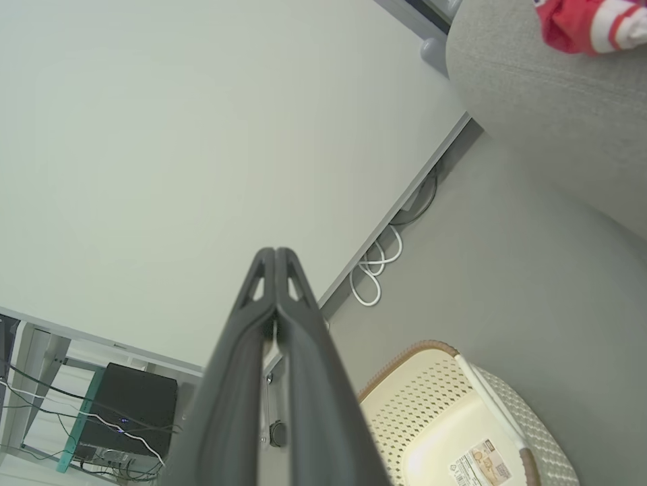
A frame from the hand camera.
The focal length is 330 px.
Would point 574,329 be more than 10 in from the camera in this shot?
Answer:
yes
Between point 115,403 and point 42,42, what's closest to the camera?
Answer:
point 42,42
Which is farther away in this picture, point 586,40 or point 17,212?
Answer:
point 17,212
